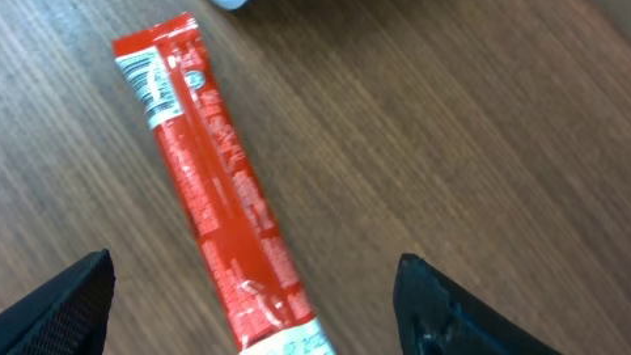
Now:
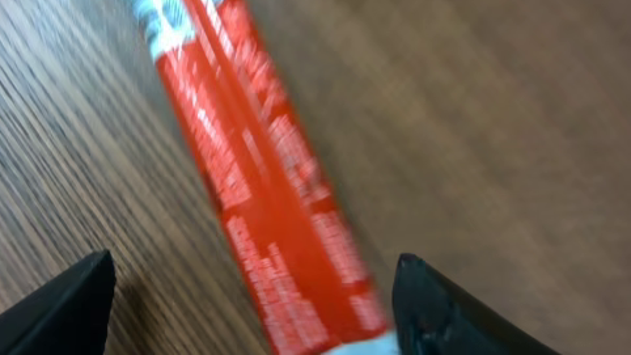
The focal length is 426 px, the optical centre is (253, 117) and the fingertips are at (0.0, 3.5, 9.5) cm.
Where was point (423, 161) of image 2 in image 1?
[344, 201]
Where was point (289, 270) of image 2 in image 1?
[245, 278]
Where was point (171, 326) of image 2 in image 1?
[162, 320]
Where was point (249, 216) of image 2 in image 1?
[218, 241]
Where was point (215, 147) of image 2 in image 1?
[194, 192]
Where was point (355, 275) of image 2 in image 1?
[289, 281]
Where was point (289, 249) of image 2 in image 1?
[245, 263]
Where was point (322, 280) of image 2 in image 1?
[268, 285]
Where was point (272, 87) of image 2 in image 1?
[236, 149]
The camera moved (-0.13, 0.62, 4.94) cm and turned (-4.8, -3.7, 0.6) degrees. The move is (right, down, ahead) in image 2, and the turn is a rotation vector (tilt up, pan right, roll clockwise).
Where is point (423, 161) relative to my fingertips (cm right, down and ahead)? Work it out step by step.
In image 1: (344, 201)
Lens distortion: small
Without the rotation = (344, 201) rotated by (4.8, 3.7, -0.6) degrees = (373, 164)
Shift in x = 373 - 423 = -50 px
Pixels from centre = 373 - 253 = 120 px
Depth = (focal length * move right - pixels from centre * move ahead) / shift = (426 * (-0.13) - 120 * 4.94) / (-50) = (-55.38 - 592.8) / (-50) = -648.18 / (-50) = 13.0 cm
Right of the camera = (x - centre x) * depth / focal length = (423 - 253) * 13.0 / 426 = 5.2 cm
Down from the camera = (y - centre y) * depth / focal length = (161 - 117) * 13.0 / 426 = 1.3 cm
Offset = (right, down, depth) - fingertips = (5.2, 1.3, 13.0) - (0.0, 3.5, 9.5) = (5.2, -2.2, 3.5) cm
Would closing now pinch that exact spot? no
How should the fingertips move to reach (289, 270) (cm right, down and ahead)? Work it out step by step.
In image 1: (245, 278)
Lens distortion: small
Without the rotation = (245, 278) rotated by (4.8, 3.7, -0.6) degrees = (274, 238)
Shift in y = 238 - 270 = -32 px
Pixels from centre = 238 - 117 = 121 px
Depth = (focal length * move down - pixels from centre * move ahead) / shift = (426 * 0.62 - 121 * 4.94) / (-32) = (264.12 - 597.74) / (-32) = -333.62 / (-32) = 10.4 cm
Right of the camera = (x - centre x) * depth / focal length = (289 - 253) * 10.4 / 426 = 0.9 cm
Down from the camera = (y - centre y) * depth / focal length = (270 - 117) * 10.4 / 426 = 3.7 cm
Offset = (right, down, depth) - fingertips = (0.9, 3.7, 10.4) - (0.0, 3.5, 9.5) = (0.9, 0.2, 0.9) cm
Would closing now pinch that exact spot? maybe
